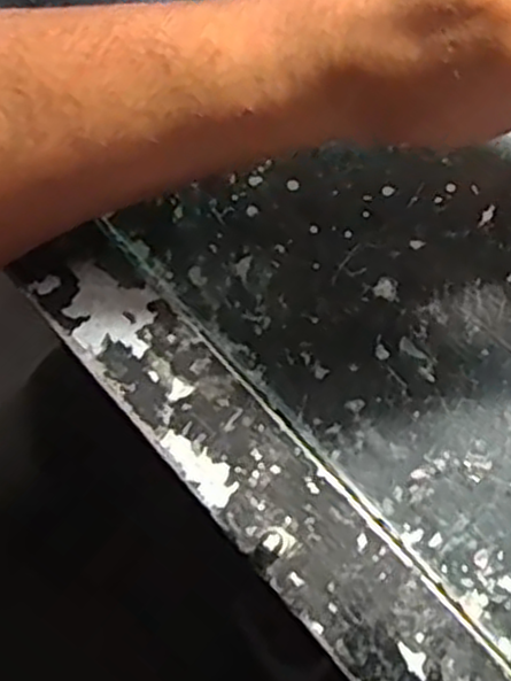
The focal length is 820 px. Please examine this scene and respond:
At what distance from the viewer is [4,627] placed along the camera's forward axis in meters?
0.547

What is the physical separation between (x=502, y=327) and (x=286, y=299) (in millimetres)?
70

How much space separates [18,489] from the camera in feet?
1.783

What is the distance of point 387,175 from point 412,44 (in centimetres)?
10.1

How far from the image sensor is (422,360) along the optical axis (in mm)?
258

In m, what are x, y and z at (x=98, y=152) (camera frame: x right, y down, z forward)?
(-0.042, -0.051, 0.227)

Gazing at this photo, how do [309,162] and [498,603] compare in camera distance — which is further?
[309,162]

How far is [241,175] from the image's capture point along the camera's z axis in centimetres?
28.3

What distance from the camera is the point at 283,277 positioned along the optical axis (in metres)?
0.272

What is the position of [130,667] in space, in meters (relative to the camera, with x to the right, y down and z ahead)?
(-0.071, 0.195, 0.574)

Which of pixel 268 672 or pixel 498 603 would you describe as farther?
pixel 268 672

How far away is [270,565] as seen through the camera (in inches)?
9.84

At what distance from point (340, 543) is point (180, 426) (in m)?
0.059

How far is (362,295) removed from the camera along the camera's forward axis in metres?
0.266

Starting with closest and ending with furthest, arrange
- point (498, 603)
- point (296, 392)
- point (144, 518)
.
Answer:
point (498, 603)
point (296, 392)
point (144, 518)

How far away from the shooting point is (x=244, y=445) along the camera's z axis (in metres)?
0.261

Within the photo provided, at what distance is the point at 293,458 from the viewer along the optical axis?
0.258m

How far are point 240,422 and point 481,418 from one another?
7.3 cm

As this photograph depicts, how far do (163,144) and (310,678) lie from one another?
1.472ft

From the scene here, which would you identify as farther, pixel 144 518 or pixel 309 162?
pixel 144 518

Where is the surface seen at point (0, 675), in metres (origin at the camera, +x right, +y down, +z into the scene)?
(-0.139, 0.185, 0.547)

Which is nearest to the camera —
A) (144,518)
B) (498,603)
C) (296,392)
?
(498,603)

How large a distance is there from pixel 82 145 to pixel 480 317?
0.429 feet
